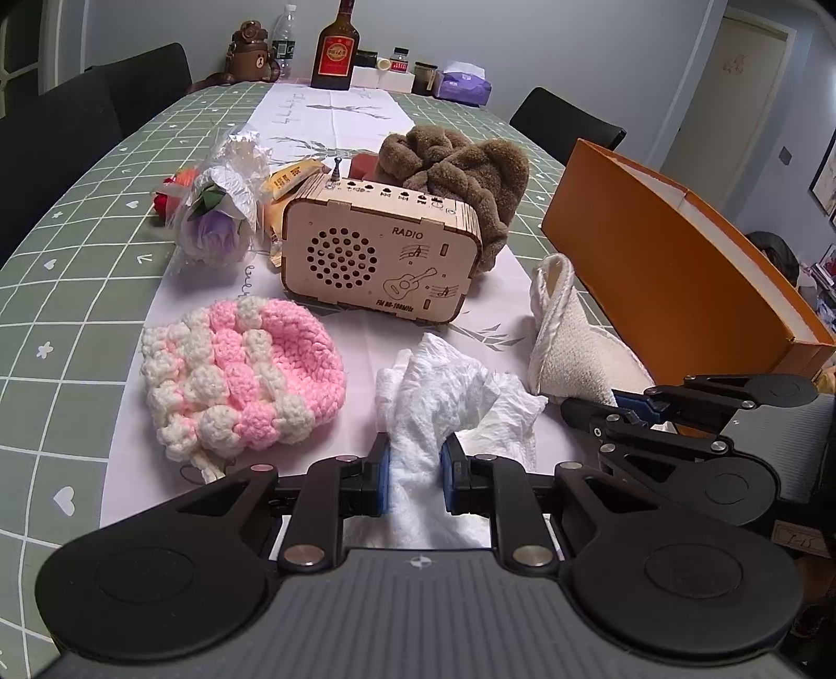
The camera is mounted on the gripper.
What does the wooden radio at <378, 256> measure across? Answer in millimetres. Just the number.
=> 76
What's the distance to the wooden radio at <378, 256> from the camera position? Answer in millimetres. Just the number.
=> 215
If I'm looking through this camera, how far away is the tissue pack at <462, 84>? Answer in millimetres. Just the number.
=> 890
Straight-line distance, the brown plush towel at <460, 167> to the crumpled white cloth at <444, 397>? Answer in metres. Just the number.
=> 0.195
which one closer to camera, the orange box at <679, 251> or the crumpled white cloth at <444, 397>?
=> crumpled white cloth
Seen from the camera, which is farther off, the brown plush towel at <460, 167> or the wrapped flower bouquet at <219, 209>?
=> brown plush towel
